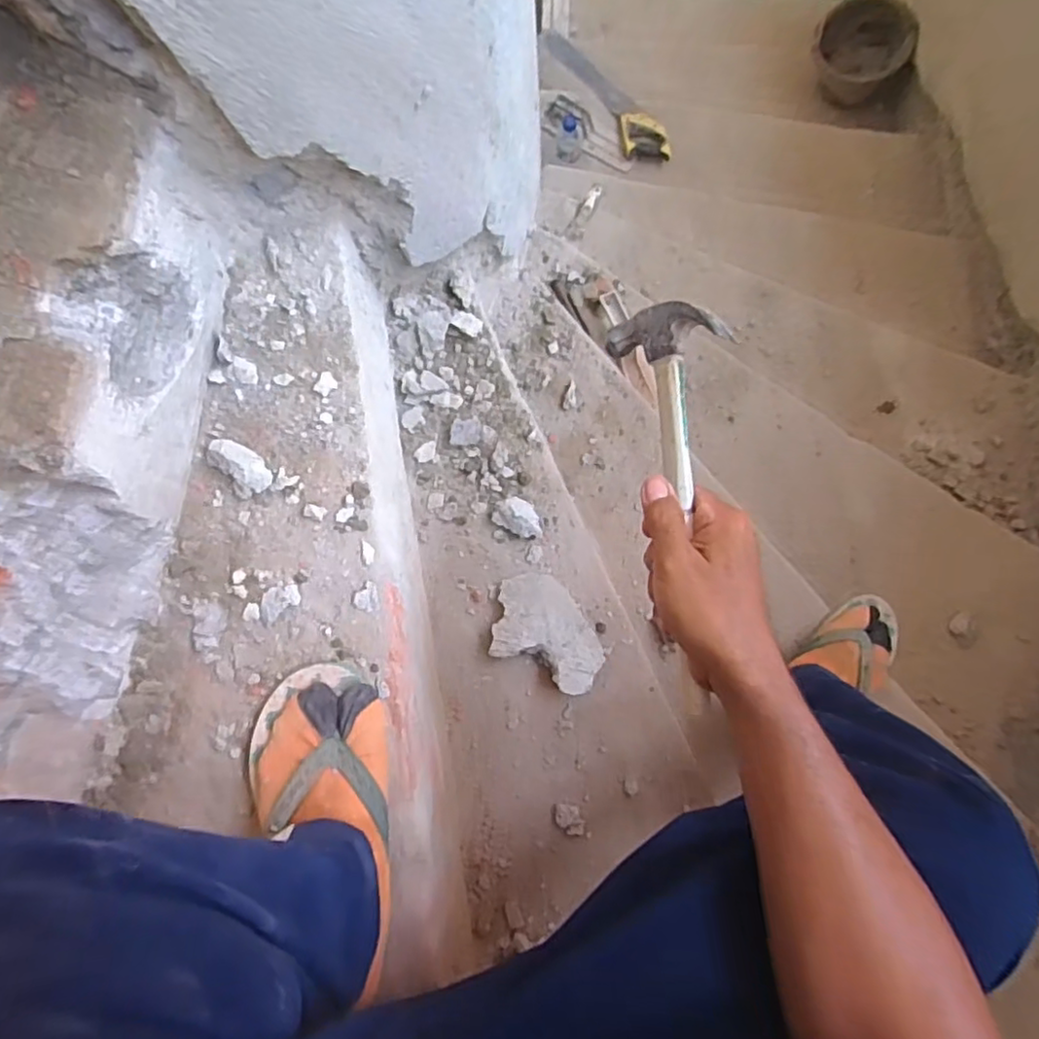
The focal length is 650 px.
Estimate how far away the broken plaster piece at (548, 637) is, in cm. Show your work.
Edges: (497, 600), (605, 656)
Real span ≈ 13.5 cm
Apparent span = √((605 - 497)² + (656 - 600)²) = 122 px
Depth = focal length · real span / apparent span = 650 · 13.5 / 122 = 71.9 cm
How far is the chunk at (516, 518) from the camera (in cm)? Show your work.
Edges: (493, 510), (542, 535)
Real span ≈ 6.3 cm
Apparent span = √((542 - 493)² + (535 - 510)²) = 55 px
Depth = focal length · real span / apparent span = 650 · 6.3 / 55 = 74.5 cm
